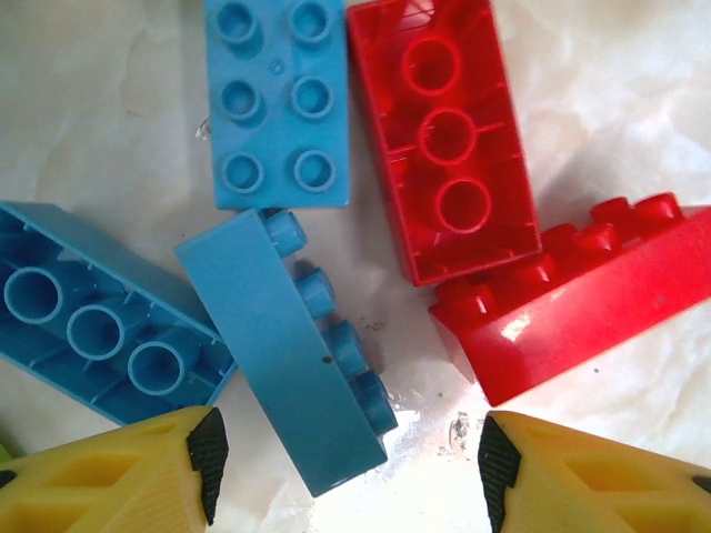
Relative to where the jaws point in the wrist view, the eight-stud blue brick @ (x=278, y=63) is 0.07 m up.
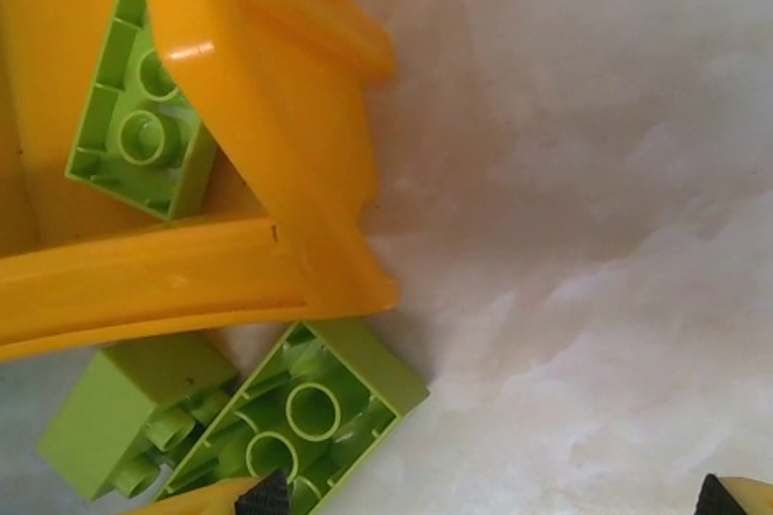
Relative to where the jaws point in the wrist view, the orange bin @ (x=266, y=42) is 0.06 m up.
